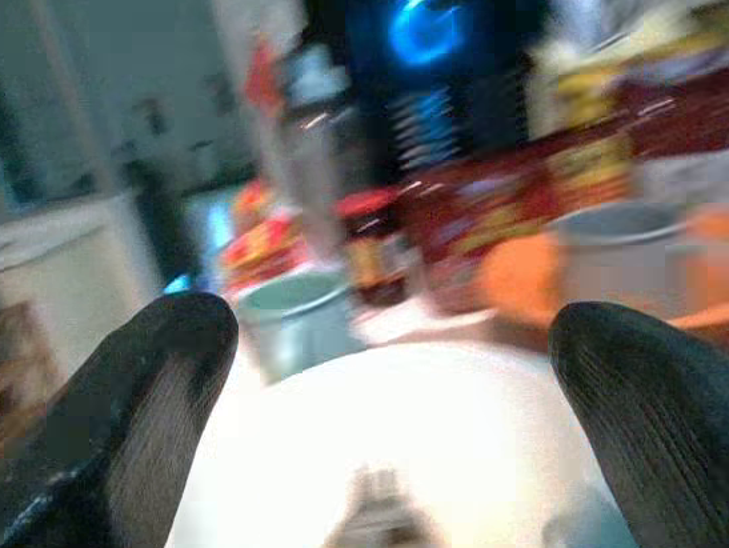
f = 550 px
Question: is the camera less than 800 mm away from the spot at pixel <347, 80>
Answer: Yes.

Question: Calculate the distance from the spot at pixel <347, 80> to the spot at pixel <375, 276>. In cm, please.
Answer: ~22.1 cm.

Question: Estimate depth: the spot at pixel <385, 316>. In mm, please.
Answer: ~502 mm.

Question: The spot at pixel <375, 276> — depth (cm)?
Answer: ~51.5 cm.

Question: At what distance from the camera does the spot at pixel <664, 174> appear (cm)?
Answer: ~42.1 cm.

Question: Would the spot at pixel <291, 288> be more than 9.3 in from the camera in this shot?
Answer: Yes.

